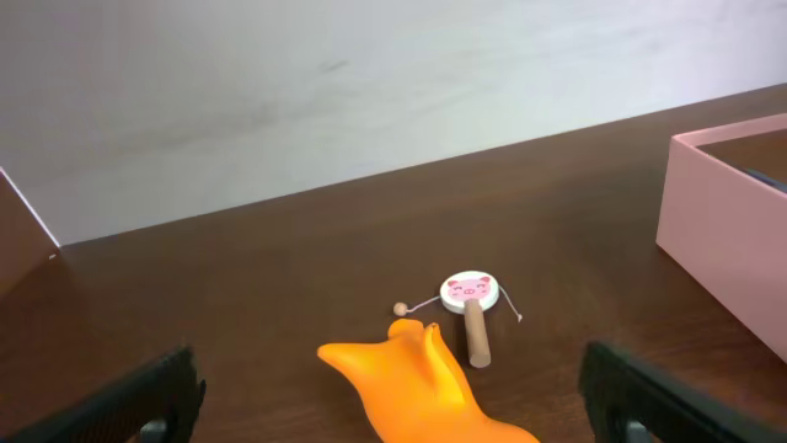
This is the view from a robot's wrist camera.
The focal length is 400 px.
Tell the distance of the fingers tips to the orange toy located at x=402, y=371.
roughly 140 mm
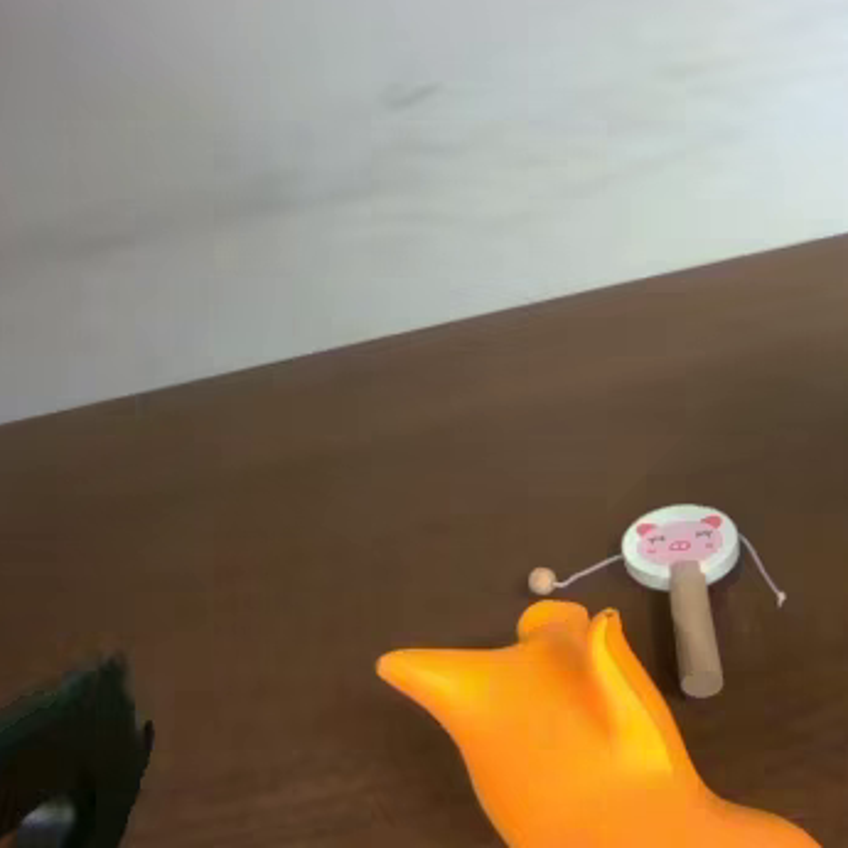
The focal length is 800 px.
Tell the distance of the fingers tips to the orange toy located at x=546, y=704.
roughly 140 mm
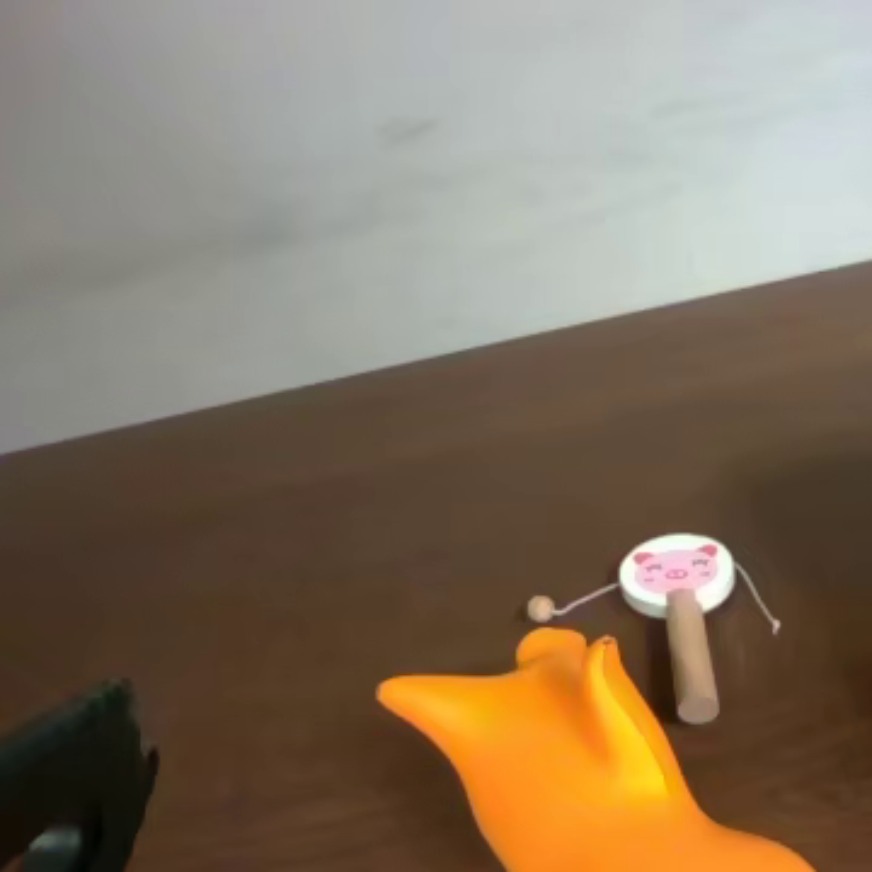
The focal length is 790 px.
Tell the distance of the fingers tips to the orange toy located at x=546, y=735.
roughly 139 mm
